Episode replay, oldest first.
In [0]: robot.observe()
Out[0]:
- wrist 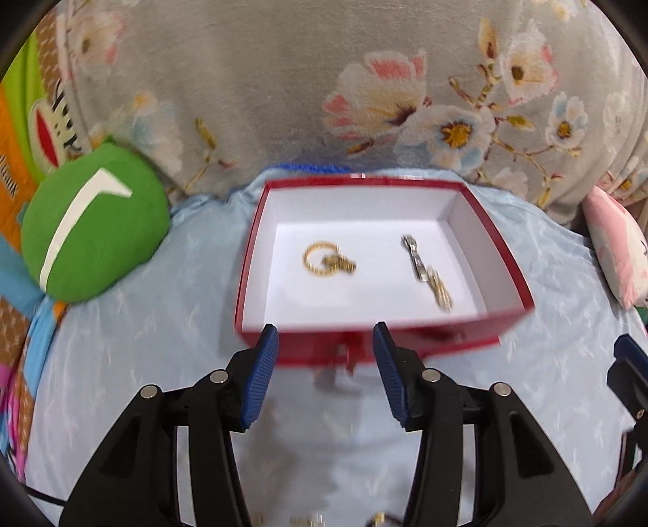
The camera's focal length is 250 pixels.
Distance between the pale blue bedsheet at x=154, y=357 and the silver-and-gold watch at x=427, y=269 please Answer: 41.4 cm
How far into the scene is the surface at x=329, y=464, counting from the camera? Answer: 18.6 cm
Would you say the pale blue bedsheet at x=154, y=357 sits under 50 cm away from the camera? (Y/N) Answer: Y
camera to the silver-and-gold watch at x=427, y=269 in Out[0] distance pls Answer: 36.1 cm
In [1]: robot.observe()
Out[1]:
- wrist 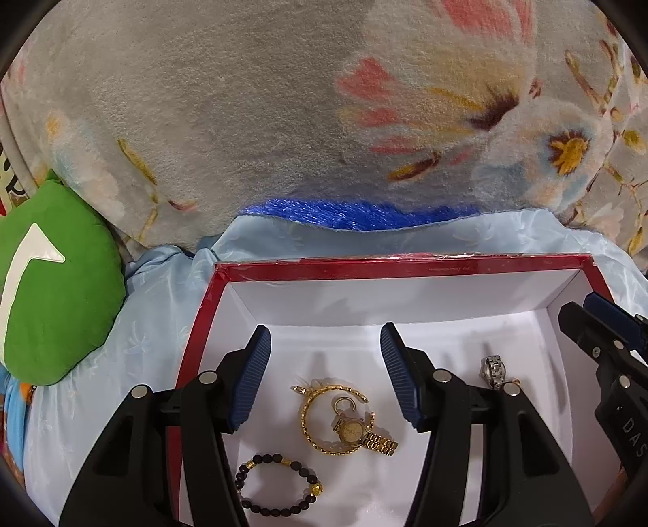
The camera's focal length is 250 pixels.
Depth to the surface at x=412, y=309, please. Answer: 19.1 cm
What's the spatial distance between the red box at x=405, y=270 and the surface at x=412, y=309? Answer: 5.2 cm
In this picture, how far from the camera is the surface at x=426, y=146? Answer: 19.7 cm
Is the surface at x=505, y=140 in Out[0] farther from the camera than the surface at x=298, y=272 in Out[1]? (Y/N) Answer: Y
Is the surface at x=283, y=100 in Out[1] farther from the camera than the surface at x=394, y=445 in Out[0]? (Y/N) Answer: N
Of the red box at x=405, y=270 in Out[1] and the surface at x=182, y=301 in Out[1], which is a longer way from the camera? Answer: the surface at x=182, y=301 in Out[1]
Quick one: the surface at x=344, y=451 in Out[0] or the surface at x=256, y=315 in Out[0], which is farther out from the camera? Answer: the surface at x=256, y=315 in Out[0]
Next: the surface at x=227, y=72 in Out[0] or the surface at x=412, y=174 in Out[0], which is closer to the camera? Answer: the surface at x=227, y=72 in Out[0]
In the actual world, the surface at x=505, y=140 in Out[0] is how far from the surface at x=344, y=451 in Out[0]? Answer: 60.6 cm
